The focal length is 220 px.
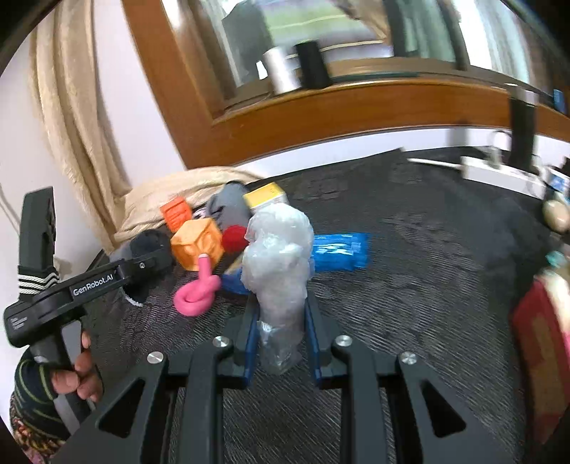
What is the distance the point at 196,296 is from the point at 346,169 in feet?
1.068

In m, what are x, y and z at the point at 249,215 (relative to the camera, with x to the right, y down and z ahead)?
(-0.042, -0.038, 0.296)

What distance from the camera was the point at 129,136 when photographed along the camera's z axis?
16.62 inches

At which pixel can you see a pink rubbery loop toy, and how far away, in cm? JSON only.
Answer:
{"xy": [198, 289], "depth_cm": 23.1}

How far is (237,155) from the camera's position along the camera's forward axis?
1.486ft

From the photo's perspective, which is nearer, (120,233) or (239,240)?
(239,240)

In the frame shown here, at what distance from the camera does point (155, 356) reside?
0.066 meters

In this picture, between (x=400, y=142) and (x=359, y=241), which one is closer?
(x=359, y=241)

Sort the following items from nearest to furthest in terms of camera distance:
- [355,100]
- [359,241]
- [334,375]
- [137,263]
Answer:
[334,375] → [137,263] → [359,241] → [355,100]

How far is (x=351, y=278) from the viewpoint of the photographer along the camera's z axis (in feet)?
0.685

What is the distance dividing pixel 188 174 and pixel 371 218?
403mm

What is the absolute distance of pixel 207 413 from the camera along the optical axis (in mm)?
44

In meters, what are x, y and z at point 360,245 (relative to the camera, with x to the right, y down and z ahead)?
(0.080, 0.002, 0.208)

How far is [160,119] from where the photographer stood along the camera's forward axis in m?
0.398

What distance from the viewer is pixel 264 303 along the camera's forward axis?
103 millimetres

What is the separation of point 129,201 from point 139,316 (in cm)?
36.1

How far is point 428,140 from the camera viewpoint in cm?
38.1

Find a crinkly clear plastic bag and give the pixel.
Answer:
(278, 257)

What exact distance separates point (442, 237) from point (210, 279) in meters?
0.273
